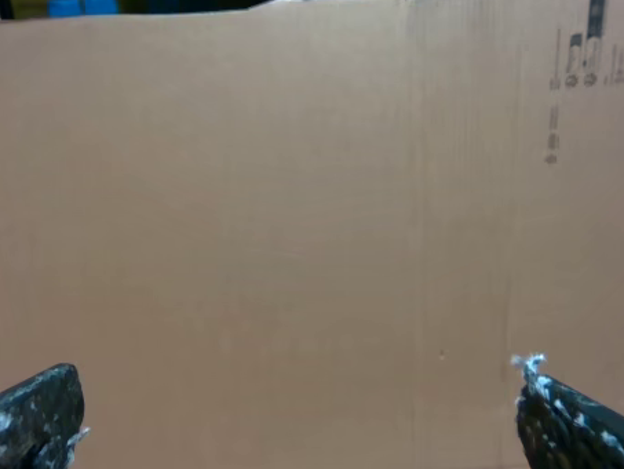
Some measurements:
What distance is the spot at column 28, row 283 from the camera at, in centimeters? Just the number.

66.2

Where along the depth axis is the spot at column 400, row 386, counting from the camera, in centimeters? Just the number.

71.8

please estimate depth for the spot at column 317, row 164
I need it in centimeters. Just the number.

62.1

